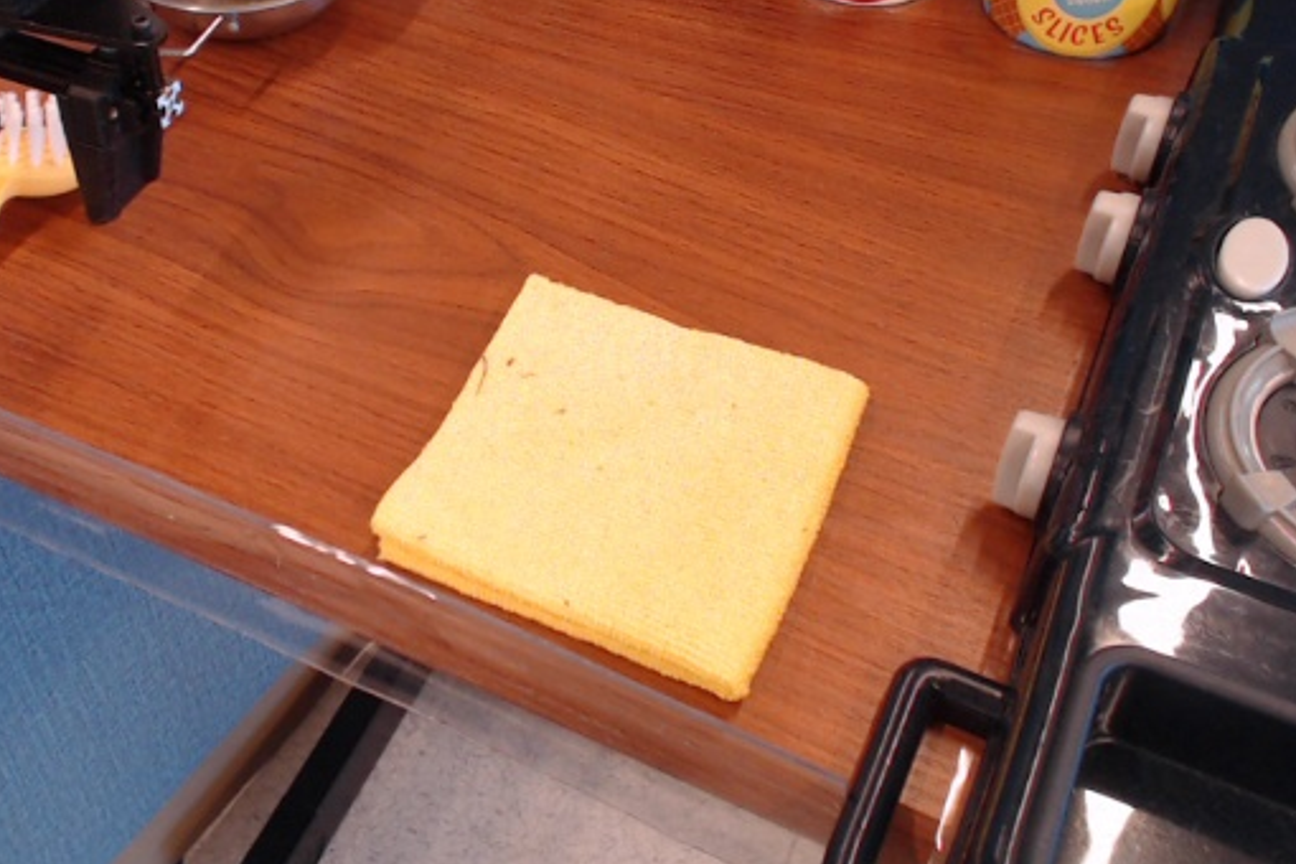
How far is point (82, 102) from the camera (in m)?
0.40
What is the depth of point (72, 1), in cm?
40.7
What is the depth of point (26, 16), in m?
0.40
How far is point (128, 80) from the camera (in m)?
0.41
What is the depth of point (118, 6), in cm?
40.5
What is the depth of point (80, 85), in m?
0.40
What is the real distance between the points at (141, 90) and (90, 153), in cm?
2.4
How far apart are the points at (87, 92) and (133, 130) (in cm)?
2.0
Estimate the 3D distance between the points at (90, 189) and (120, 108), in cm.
3.1
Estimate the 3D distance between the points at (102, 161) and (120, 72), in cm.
2.6
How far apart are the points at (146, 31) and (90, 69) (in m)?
0.02
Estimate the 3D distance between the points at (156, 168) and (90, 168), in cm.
2.8
